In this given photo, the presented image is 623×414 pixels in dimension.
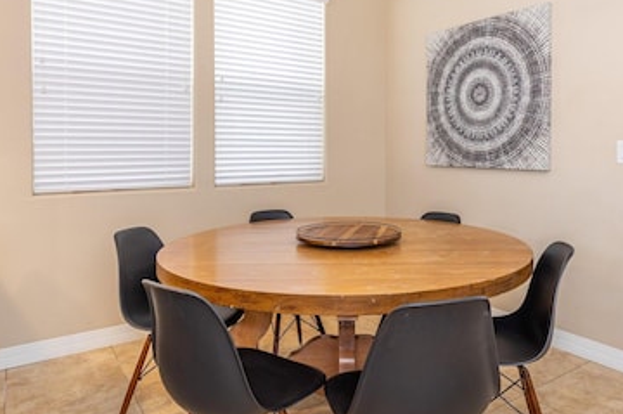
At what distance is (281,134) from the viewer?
3678 millimetres

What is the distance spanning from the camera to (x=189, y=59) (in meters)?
3.24

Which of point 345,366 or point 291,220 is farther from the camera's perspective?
point 291,220

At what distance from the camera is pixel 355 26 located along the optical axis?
3.89 m

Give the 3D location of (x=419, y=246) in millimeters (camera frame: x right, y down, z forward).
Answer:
(451, 155, 2004)

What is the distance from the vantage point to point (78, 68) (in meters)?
2.92

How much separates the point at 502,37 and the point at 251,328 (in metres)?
2.37

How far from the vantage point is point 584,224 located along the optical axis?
2710mm

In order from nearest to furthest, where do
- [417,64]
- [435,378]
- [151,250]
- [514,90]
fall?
[435,378] → [151,250] → [514,90] → [417,64]

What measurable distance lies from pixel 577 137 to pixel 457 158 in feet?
3.00

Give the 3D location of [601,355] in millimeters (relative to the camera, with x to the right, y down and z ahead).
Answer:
(1619, 816, 2696)

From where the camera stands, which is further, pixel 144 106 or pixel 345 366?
pixel 144 106

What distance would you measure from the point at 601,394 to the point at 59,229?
3.01 m

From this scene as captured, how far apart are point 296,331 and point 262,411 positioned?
1.89 m

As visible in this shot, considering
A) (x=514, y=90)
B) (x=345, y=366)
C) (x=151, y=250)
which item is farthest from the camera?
(x=514, y=90)

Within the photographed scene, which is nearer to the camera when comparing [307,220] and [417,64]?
[307,220]

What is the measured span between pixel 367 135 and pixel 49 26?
7.83ft

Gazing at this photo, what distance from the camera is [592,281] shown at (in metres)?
2.71

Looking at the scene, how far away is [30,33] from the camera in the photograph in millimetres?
2766

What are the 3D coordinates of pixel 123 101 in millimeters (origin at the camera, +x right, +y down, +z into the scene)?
(-1145, -667, 3067)

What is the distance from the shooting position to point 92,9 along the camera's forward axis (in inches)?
115

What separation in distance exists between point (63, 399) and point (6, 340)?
612 mm

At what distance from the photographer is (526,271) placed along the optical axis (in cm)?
166
